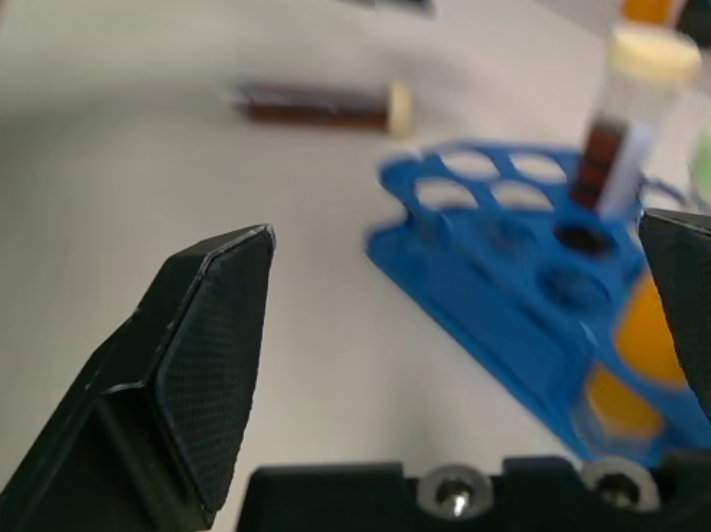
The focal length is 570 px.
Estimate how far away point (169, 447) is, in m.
0.063
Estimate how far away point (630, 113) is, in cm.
23.1
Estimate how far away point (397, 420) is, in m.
0.203
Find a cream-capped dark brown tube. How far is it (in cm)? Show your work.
Pixel: (297, 105)
Edge pixels: (237, 108), (411, 108)
Apparent span = 411 − 237 = 174 px
Physical span ≈ 10.6 cm
Distance from the camera = focal length × physical span / apparent span = 570 × 10.6 / 174 = 34.7 cm
